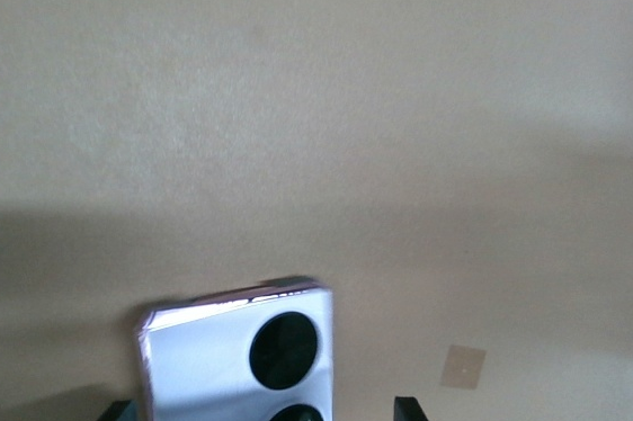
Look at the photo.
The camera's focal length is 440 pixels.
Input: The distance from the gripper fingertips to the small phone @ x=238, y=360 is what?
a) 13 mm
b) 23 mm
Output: b
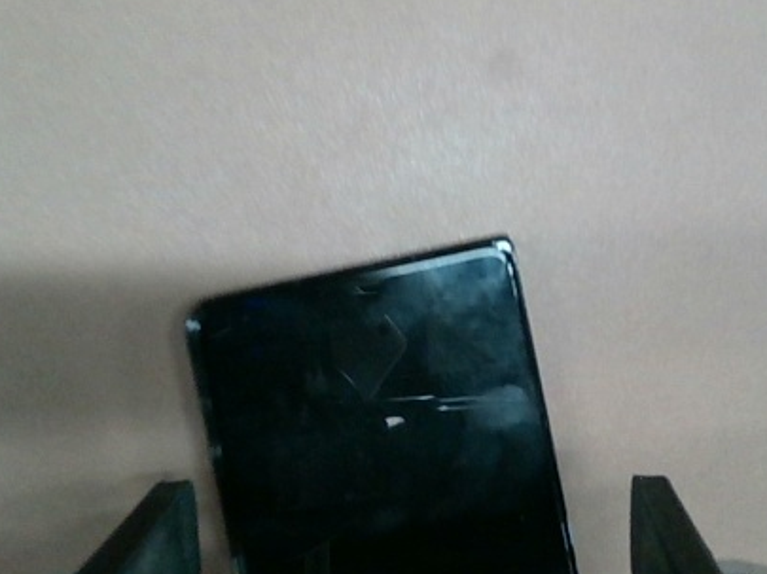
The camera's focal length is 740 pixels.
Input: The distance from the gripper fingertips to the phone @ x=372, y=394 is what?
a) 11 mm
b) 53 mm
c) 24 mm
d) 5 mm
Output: c
